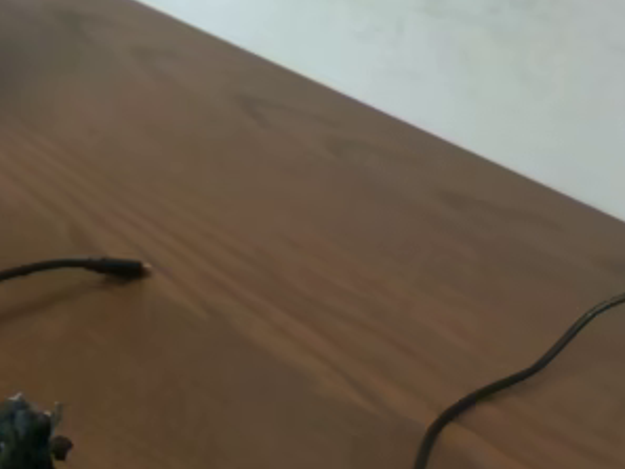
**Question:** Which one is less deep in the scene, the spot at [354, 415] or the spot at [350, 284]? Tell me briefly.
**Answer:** The spot at [354, 415] is closer to the camera.

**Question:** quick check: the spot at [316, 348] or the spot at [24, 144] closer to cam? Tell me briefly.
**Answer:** The spot at [316, 348] is closer to the camera.

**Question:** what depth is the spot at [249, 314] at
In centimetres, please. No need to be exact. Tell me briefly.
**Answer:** The depth is 37 centimeters.

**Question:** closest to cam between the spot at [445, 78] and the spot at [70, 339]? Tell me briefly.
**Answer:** The spot at [70, 339] is the nearer one.

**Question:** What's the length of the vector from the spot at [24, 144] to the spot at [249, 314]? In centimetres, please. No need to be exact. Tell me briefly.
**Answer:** Roughly 20 centimeters in a straight line.

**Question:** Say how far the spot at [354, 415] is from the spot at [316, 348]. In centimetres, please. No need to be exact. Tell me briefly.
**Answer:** ~5 centimeters

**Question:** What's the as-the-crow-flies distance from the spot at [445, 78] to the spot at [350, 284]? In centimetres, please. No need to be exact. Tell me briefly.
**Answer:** Around 27 centimeters, point to point.

